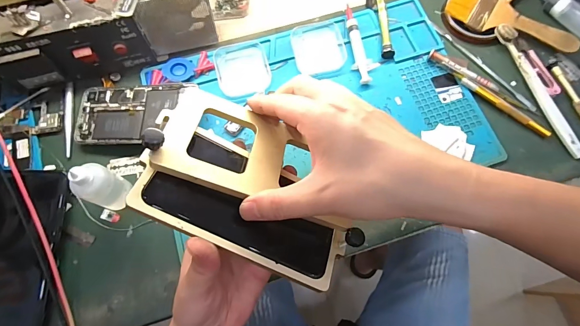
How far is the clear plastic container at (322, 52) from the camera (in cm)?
40.7
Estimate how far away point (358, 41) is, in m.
0.402
